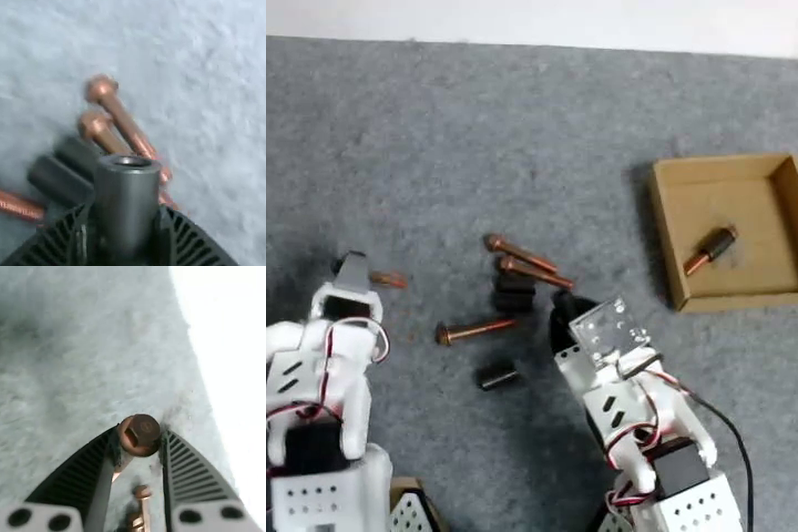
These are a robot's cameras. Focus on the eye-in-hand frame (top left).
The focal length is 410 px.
Operator: Depth-wise, which is further back, the black sleeve at pixel (x=124, y=186) or the point at (x=82, y=22)?
Robot: The point at (x=82, y=22).
Operator: Which sits closer to the camera, the point at (x=25, y=265) or the point at (x=6, y=251), in this frame?
Robot: The point at (x=25, y=265).
Operator: Give the depth of the point at (x=229, y=50) relative to the camera. Measure in cm.
Robot: 29.4cm.
Operator: Quick one: depth of the point at (x=60, y=59), in cm?
Robot: 25.5cm.
Operator: The point at (x=6, y=67) is how far from the camera, in cm?
Robot: 24.2cm.
